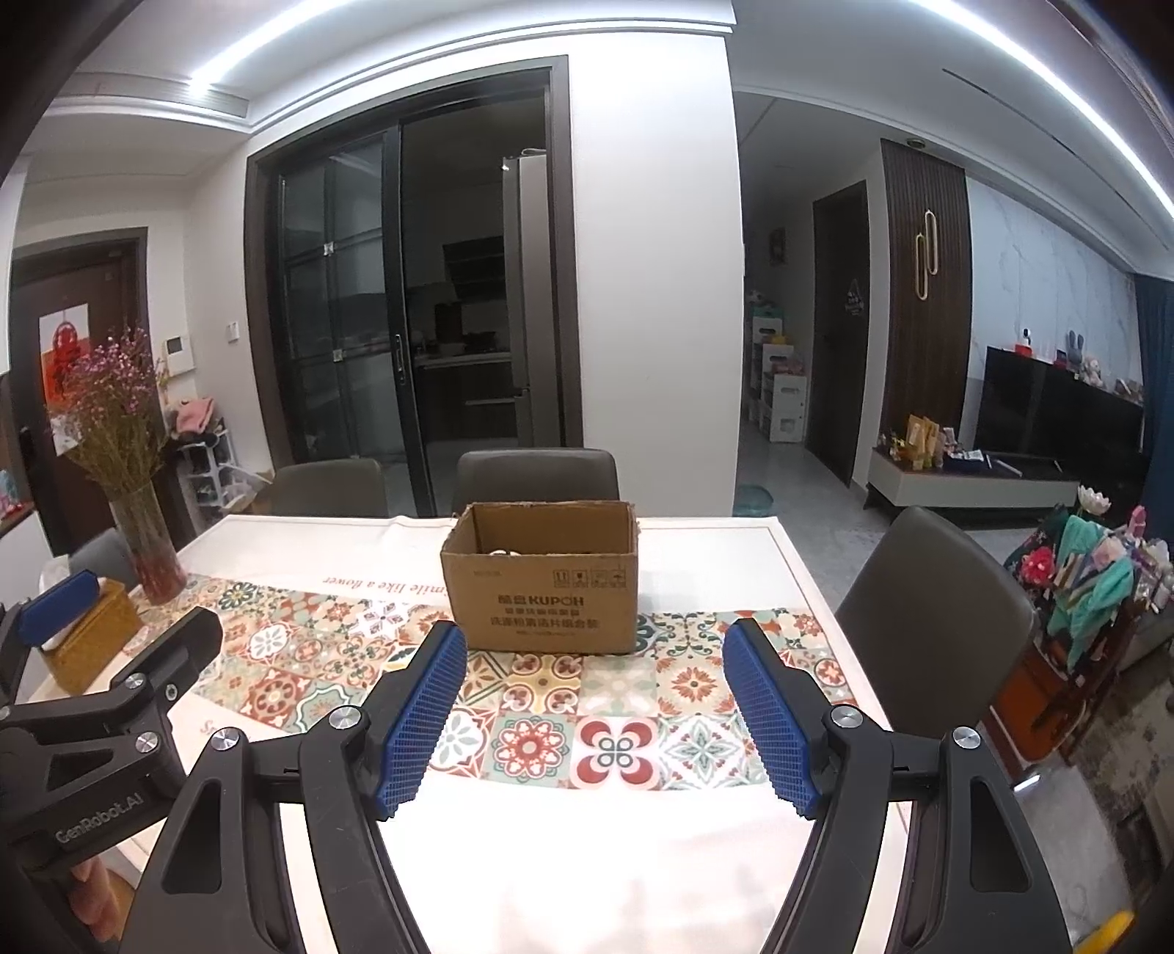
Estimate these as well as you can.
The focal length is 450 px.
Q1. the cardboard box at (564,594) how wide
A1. About 22.9cm

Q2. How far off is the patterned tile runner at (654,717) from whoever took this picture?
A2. About 46.4cm

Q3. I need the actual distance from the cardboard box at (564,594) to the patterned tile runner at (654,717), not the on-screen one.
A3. About 17.6cm

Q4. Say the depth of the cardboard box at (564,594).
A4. About 51.8cm

